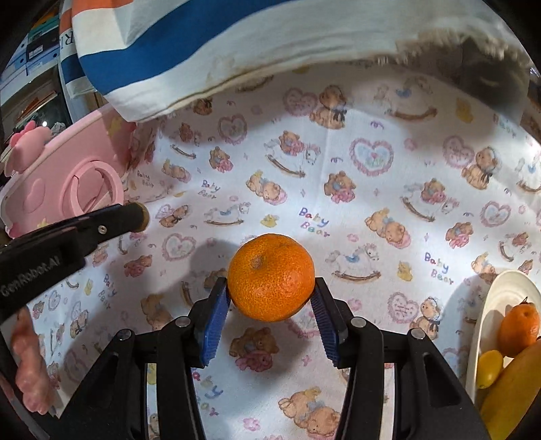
Could you check which is nearer to the camera, the bear-print cloth at (357, 161) or the orange at (271, 277)? Tell me briefly.
Answer: Closer: the orange
Would a 7.1 centimeters slot accommodate the orange at (271, 277) widthwise? Answer yes or no.
Answer: Yes.
In three-dimensional space, how far apart are the orange at (271, 277) and the bear-print cloth at (357, 161)? Answer in a sentence.
Answer: That's roughly 11.9 centimeters.
